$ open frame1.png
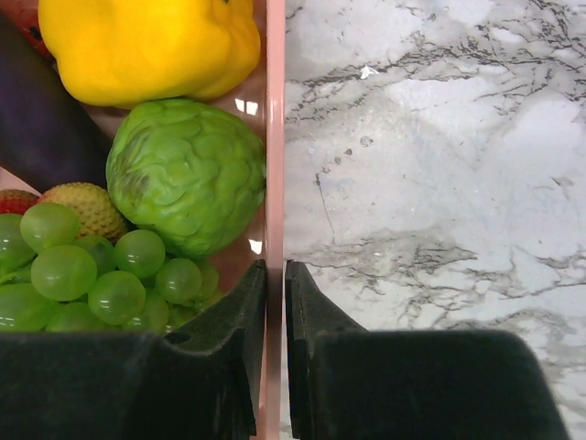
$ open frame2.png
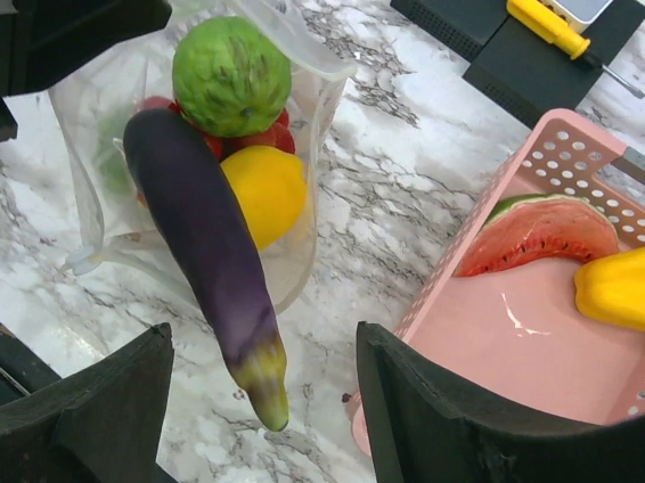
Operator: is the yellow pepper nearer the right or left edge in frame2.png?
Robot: Right.
